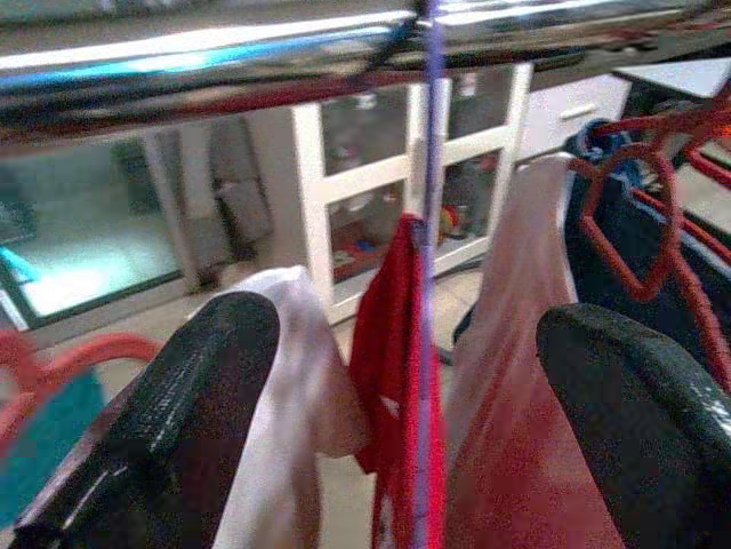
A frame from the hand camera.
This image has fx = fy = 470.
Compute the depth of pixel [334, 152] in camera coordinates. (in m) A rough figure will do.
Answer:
0.98 m
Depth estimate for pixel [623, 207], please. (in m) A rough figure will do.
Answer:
0.28 m
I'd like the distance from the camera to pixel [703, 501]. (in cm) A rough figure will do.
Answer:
6 cm
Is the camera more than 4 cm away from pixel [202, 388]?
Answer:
yes
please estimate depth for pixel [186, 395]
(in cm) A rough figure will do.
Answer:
6 cm
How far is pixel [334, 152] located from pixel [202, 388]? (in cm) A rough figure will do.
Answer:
95 cm
